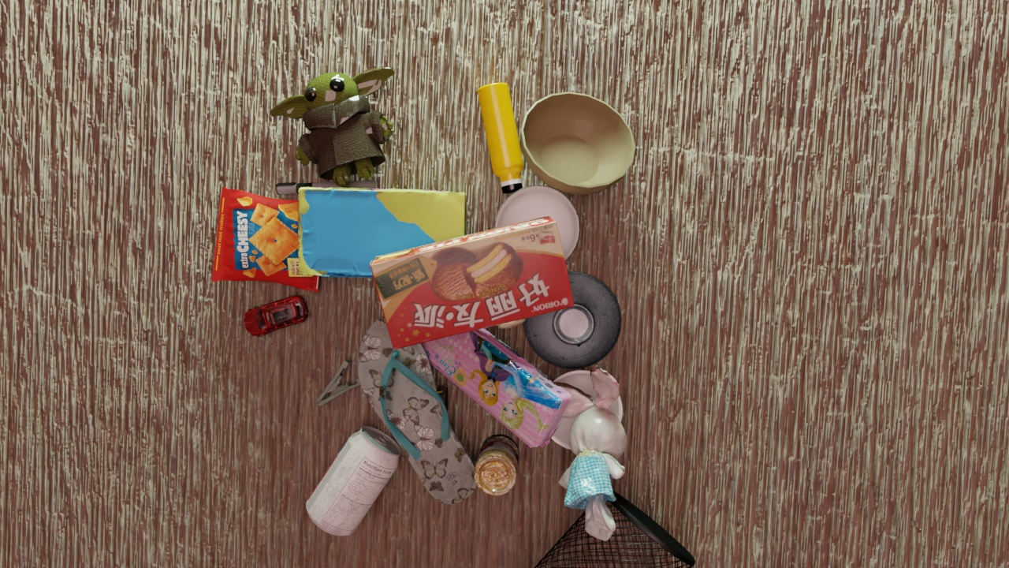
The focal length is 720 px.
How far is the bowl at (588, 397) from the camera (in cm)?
99.3
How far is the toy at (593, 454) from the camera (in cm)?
91.5
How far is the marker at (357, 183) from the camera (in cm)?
101.2
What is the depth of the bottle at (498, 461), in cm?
96.9
